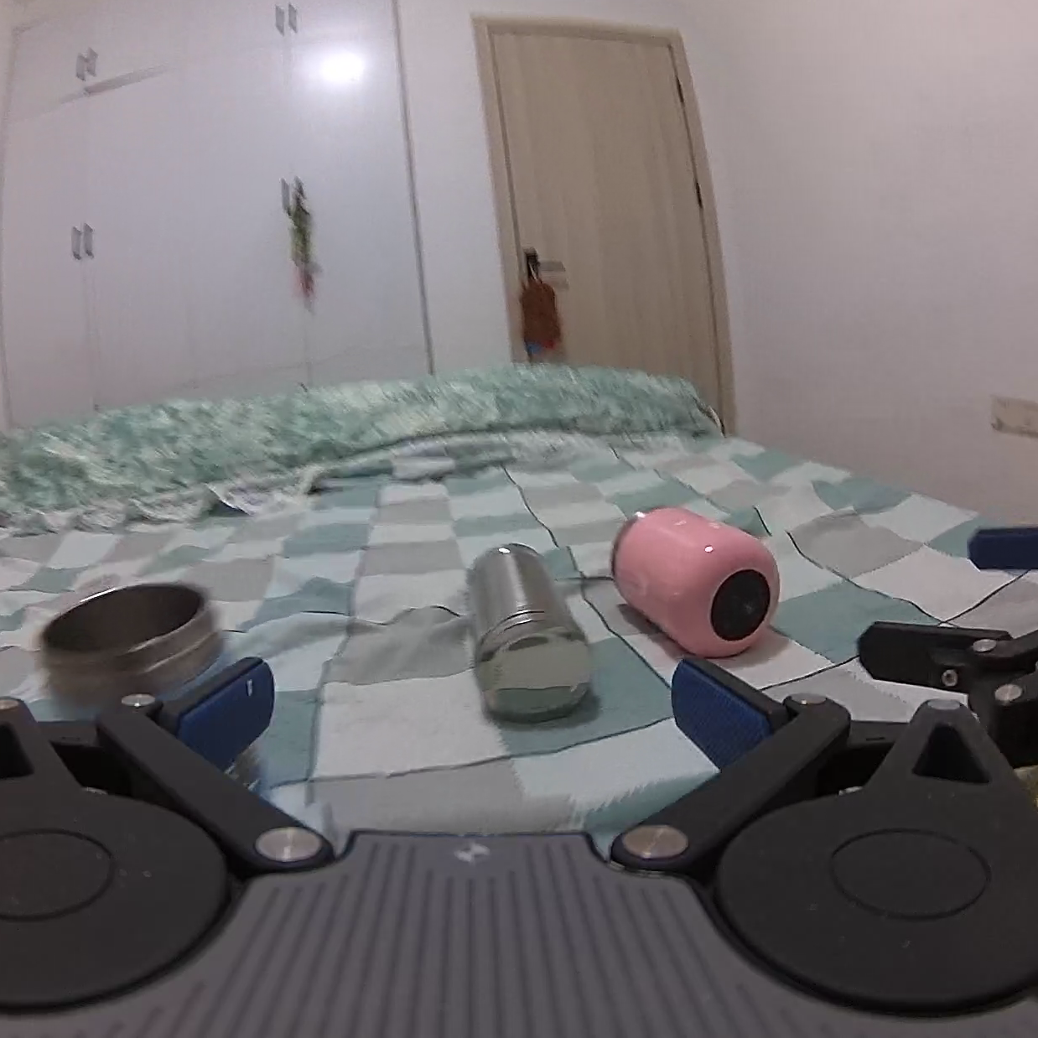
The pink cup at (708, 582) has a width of 3.1 in.
